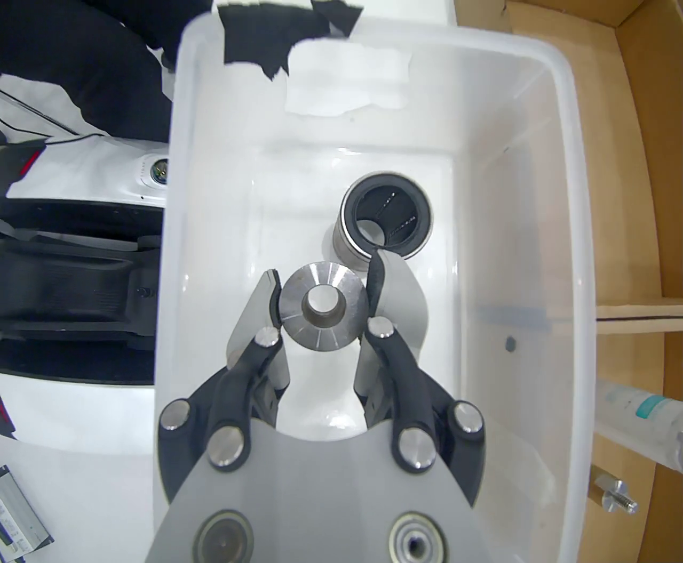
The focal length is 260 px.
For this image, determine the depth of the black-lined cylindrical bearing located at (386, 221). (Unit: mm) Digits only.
173

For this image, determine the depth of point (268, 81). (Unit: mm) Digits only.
144

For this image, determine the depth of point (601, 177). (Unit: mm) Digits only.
217

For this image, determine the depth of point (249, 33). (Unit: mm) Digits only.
114

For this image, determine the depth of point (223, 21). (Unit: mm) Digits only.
108

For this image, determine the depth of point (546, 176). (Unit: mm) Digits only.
128

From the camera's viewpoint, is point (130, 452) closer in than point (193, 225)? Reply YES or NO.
NO

